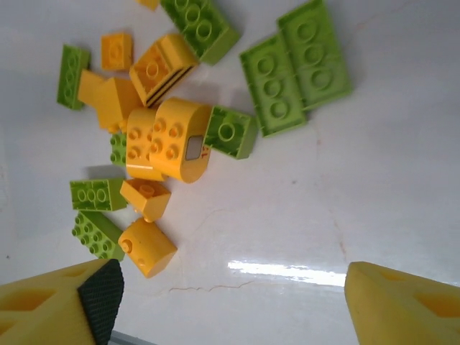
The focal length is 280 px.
Measuring the small green brick at x=75, y=57's sideways offset from the gripper along the camera's left-to-right axis, is it negative or positive?
negative
If you cut the photo vertically between the small green brick at x=75, y=57 and the green square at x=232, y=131, would the green square be on the right-hand piece?
yes
An arrow in the image starts at the green square and ends at the lime green brick at x=98, y=233. Ignoring vertical movement, which way does it point, right or left?
left
For a narrow frame that holds only half the photo, right or left, which half should go in so the lime green brick at x=98, y=233 is excluded?
right
Pushing a blind up over this picture from the bottom, which disappears first: the lime green brick at x=98, y=233 or the green square?
the lime green brick
